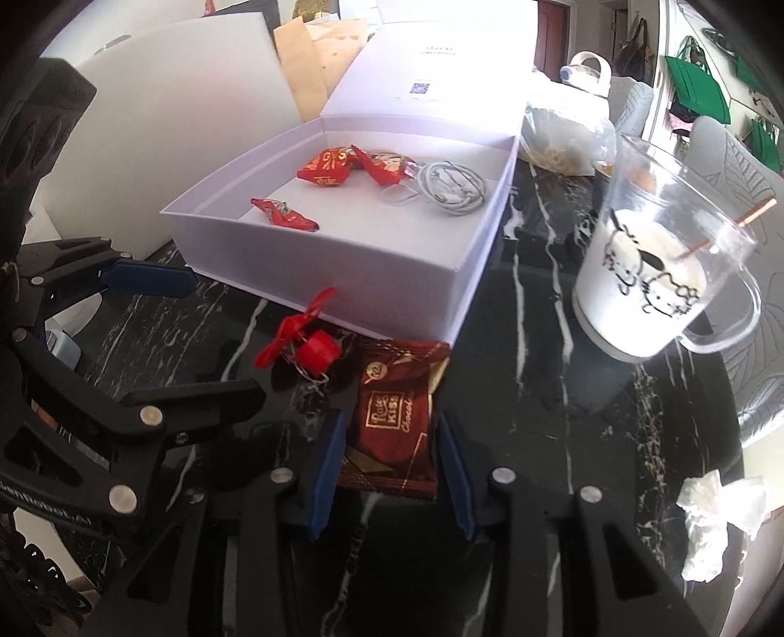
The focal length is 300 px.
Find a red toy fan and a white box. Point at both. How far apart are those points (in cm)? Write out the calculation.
Red toy fan: at (317, 352), depth ≈ 13.2 cm
White box: at (404, 268), depth ≈ 11.3 cm
Difference in the image plane ≈ 5.0 cm
Depth difference = 13.2 − 11.3 = 1.9 cm
Straight-line distance = √(difference in the image plane² + depth difference²) = √(5.0² + 1.9²) = 5.3 cm
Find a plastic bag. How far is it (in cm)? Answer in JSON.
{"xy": [564, 134], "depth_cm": 24.0}
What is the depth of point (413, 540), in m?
0.101
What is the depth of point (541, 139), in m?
0.264
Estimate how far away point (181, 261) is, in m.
0.221
